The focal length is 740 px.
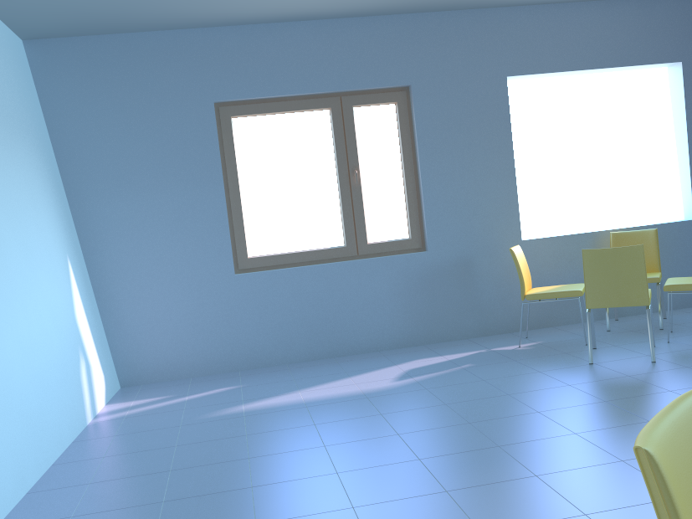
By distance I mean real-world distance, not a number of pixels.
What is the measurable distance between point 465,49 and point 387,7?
0.72 meters

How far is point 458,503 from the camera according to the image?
8.55 feet

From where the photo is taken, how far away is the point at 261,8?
5042mm

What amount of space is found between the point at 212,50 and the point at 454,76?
5.94 ft

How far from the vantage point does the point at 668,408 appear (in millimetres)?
1155

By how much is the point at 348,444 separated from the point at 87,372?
6.28 ft

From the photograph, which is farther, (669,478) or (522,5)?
(522,5)

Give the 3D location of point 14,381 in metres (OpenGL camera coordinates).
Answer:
(-1.46, -0.54, -3.26)

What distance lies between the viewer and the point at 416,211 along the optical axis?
571cm

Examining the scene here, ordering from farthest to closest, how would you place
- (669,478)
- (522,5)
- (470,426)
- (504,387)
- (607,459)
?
(522,5) > (504,387) > (470,426) > (607,459) > (669,478)

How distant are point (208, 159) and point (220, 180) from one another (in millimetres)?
171

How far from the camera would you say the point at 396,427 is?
3.61 metres

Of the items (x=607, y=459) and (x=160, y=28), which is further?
(x=160, y=28)

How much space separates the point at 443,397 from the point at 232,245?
2165mm

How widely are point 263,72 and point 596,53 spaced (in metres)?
2.60

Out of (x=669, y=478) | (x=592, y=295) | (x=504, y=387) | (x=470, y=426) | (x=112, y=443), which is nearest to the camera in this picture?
(x=669, y=478)

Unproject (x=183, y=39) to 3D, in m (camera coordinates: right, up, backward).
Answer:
(-1.16, 1.57, -5.33)

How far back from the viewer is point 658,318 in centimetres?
573

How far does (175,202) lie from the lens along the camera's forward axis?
5.37 metres

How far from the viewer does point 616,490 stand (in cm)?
257

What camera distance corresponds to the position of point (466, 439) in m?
3.31

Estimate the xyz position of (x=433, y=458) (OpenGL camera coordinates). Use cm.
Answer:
(37, -84, -311)

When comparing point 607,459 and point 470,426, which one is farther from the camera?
point 470,426
